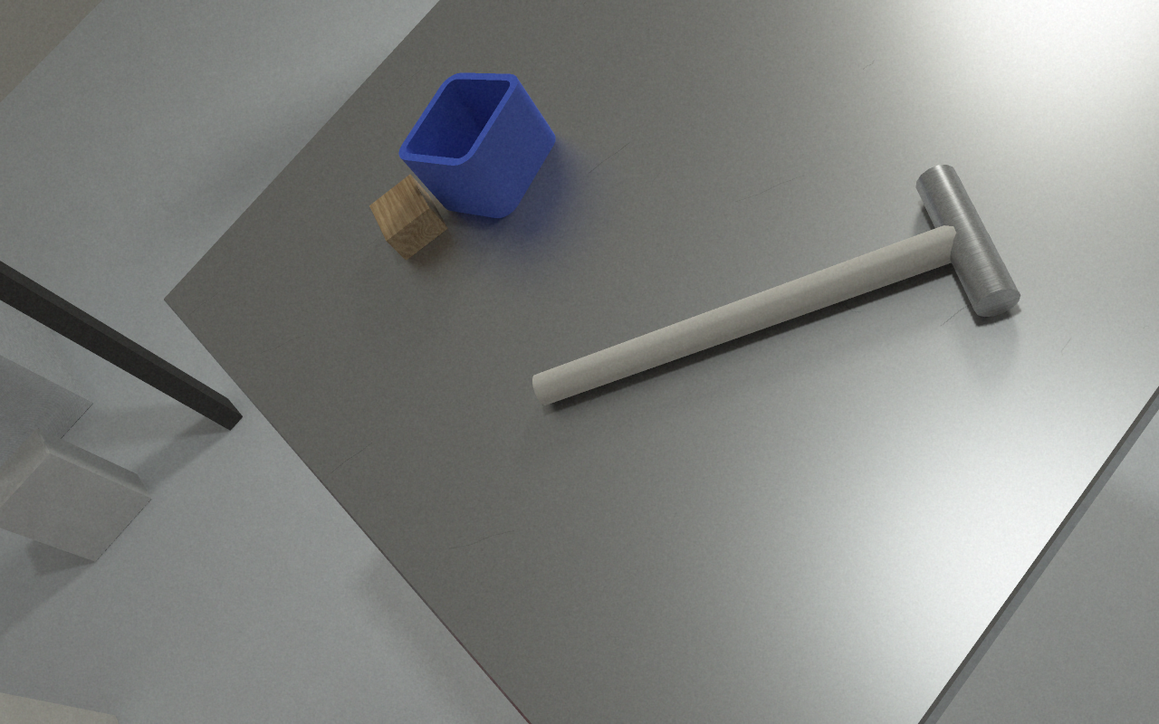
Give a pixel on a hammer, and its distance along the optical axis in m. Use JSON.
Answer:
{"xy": [816, 292], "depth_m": 0.566}

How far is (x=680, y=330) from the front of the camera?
1.957ft

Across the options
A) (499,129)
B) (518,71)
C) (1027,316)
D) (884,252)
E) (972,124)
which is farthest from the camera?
(518,71)

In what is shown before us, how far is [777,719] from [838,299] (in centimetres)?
26.8

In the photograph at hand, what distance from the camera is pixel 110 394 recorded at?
7.884 ft

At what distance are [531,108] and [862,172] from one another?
1.000 feet

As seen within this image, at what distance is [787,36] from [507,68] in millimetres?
309

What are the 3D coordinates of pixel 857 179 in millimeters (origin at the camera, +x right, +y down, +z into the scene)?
(206, -135, 625)

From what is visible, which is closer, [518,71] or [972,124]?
[972,124]

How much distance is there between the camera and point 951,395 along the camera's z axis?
0.514 meters

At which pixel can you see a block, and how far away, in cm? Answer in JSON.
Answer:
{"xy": [407, 217], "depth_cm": 79.4}

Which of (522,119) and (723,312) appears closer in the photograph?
(723,312)

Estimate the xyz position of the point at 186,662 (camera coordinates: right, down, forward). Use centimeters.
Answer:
(-82.2, 62.7, 176.5)

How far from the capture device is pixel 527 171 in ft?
2.567

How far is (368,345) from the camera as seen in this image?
0.778 m

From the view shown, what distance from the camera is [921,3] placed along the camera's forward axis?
2.246ft

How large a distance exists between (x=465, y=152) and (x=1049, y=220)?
522 mm

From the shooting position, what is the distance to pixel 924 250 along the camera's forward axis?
54.4cm

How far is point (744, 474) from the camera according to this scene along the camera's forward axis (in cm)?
54.8
